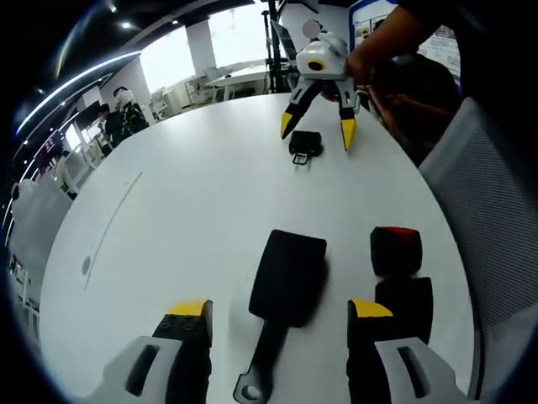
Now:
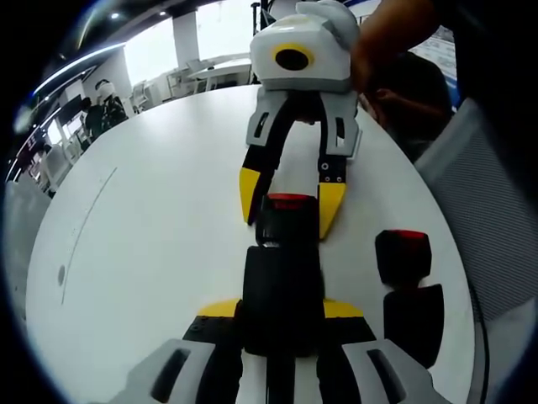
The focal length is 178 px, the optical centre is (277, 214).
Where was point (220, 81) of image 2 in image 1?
[238, 88]
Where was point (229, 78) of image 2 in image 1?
[246, 86]
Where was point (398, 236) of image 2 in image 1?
[390, 232]
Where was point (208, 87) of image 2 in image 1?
[227, 94]
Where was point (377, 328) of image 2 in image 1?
hidden
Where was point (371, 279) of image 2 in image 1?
[367, 270]
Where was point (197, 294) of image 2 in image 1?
[214, 277]
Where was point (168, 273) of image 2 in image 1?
[191, 260]
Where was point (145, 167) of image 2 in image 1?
[171, 172]
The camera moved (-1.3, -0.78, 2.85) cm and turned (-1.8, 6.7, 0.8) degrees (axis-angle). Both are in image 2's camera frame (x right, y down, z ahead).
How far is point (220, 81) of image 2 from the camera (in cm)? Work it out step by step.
Match in image 1: (238, 88)
Lens distortion: too large to triangulate
Estimated depth ~ 176.8 cm
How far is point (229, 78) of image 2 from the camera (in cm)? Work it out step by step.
Match in image 1: (246, 86)
Lens distortion: too large to triangulate
Estimated depth ~ 176.6 cm
